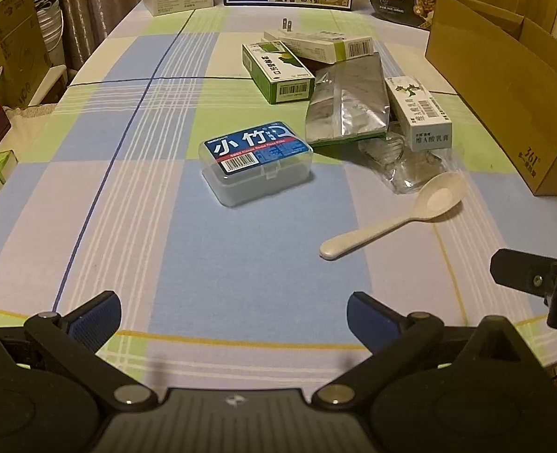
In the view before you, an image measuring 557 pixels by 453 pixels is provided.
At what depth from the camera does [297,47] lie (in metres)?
0.403

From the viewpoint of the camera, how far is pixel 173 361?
0.189 meters

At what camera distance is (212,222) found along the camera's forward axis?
10.17 inches

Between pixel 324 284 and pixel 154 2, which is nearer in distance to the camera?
pixel 324 284

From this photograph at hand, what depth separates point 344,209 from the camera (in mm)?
276

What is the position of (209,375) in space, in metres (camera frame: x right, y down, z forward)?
(-0.038, 0.087, 0.186)

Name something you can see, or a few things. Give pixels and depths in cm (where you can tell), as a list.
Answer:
- white spoon (439,197): 28.3 cm
- slim white carton (419,113): 27.2 cm
- white-green carton (323,44): 35.7 cm
- clear plastic box (256,162)
- bench (130,203): 26.5 cm
- green carton (279,71): 37.3 cm

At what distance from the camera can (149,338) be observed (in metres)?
0.195

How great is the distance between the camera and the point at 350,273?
0.236 meters

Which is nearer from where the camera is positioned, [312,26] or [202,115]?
[202,115]

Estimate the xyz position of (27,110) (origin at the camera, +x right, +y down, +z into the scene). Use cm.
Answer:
(-74.7, -34.7, 80.7)

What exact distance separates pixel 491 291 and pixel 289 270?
0.526ft

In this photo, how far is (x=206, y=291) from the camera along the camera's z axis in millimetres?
220

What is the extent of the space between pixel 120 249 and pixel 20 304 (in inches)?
3.45

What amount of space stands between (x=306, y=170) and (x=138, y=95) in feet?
0.794

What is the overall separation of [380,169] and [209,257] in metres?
0.176

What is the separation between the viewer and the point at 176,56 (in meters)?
0.451

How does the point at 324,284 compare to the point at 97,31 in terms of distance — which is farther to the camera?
the point at 97,31
